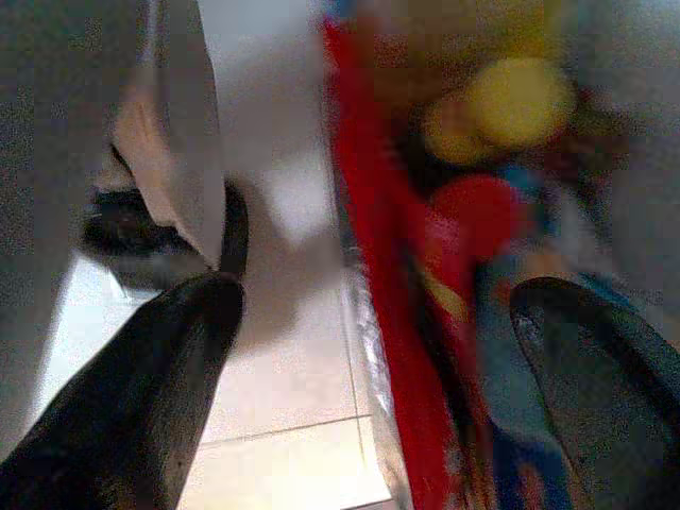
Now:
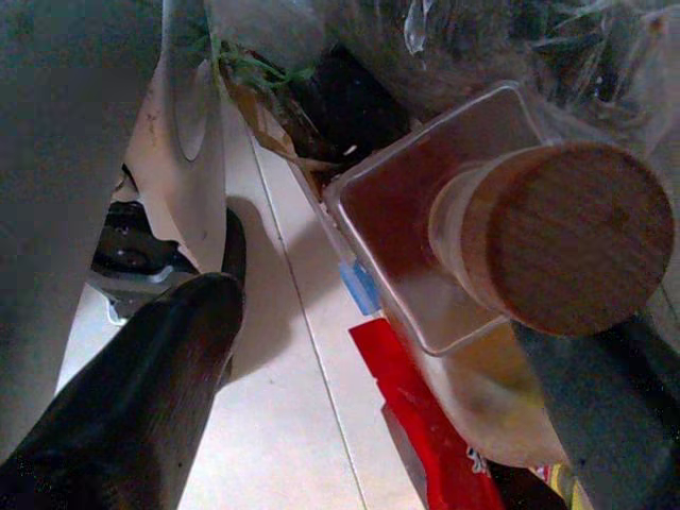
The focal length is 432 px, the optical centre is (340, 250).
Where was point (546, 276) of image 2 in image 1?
moved
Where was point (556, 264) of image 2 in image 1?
moved
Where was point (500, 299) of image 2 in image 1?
on the gripper
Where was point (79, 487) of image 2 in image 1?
on the gripper
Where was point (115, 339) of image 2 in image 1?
on the gripper
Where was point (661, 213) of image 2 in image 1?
on the gripper
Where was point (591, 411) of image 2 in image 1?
on the gripper
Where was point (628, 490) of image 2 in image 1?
on the gripper
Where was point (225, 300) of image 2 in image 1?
on the gripper
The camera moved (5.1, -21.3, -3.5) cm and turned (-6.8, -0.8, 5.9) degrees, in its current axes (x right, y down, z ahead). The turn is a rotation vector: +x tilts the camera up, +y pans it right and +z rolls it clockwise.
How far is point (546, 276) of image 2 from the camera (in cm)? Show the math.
Same point in image 1: it moved, so can't triangulate
Depth ~ 6.1 cm
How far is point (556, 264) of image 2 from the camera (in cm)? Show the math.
Same point in image 1: it moved, so can't triangulate
Depth ~ 6.1 cm
